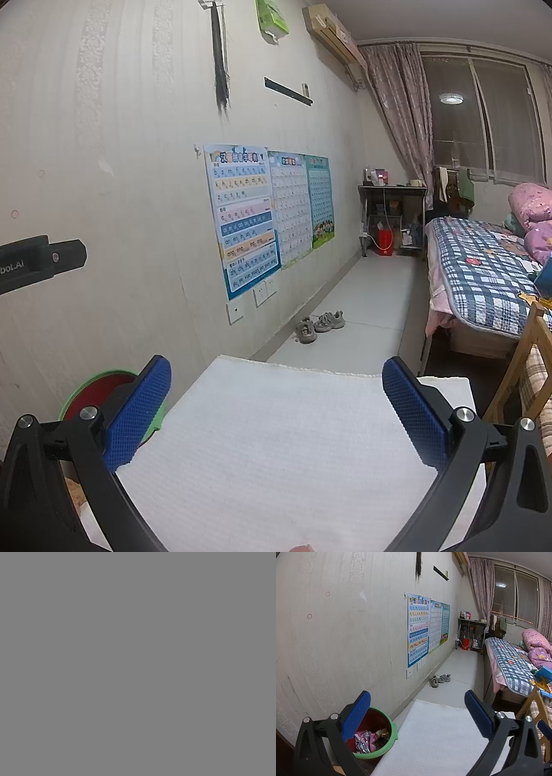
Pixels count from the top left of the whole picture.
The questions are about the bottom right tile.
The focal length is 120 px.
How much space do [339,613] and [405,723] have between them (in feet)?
1.73

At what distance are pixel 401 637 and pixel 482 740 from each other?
2.495 feet

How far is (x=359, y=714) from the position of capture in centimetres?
9.1

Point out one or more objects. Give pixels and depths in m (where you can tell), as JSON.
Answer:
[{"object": "small desk", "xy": [471, 633], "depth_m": 2.513}, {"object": "curtained window", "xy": [515, 597]}, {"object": "blue plaid cover", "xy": [511, 661], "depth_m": 0.870}]

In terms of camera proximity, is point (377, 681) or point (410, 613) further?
point (410, 613)

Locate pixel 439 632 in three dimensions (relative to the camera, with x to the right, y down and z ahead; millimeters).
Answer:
(322, -406, 1426)

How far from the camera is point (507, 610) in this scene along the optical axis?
191.9 centimetres

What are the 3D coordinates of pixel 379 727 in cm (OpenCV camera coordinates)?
(-17.2, 31.4, 49.0)

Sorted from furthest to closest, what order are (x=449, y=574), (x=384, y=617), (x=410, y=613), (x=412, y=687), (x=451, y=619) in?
(x=451, y=619) > (x=449, y=574) > (x=412, y=687) > (x=410, y=613) > (x=384, y=617)

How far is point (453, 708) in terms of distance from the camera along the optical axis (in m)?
0.49

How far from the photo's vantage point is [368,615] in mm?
508

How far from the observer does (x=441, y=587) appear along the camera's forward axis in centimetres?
116.0

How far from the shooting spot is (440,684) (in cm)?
140.0

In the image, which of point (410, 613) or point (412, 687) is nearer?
point (410, 613)

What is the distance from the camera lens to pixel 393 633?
2.300 ft

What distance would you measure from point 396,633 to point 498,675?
0.82 m

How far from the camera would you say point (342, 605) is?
0.37 meters

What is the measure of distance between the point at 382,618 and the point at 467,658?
6.464 feet
